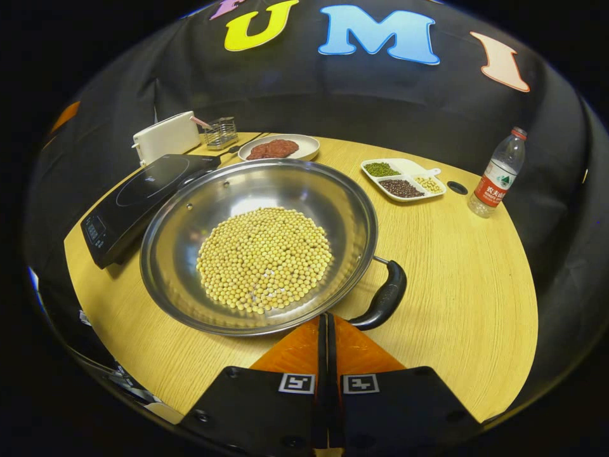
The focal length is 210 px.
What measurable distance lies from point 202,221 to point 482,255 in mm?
441

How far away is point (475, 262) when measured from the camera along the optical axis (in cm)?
22.5

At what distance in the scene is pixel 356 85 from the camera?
45.0cm

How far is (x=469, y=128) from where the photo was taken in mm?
375

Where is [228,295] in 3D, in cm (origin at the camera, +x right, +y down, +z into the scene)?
(-8.7, 8.4, 20.7)

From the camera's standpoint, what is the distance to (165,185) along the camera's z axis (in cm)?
32.4

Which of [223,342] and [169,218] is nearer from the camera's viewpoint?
[223,342]

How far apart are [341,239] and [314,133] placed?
55.3 cm

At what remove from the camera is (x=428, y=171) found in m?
0.391

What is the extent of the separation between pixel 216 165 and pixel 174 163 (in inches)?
4.81

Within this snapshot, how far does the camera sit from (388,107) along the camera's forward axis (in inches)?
18.25

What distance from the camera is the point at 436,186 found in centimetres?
36.0

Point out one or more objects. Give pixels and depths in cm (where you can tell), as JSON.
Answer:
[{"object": "wooden table", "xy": [465, 285], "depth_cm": 20.0}, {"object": "water bottle", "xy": [494, 174]}, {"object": "wide steel pot", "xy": [186, 266], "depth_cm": 22.8}, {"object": "wire holder", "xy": [221, 130]}, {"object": "black induction cooktop", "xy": [136, 197]}, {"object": "white toaster", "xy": [164, 136]}]

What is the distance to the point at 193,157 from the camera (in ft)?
1.344

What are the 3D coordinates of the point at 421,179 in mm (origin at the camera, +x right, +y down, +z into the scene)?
(248, -121, 375)

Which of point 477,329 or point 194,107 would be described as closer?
point 477,329

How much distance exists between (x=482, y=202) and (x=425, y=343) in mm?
324
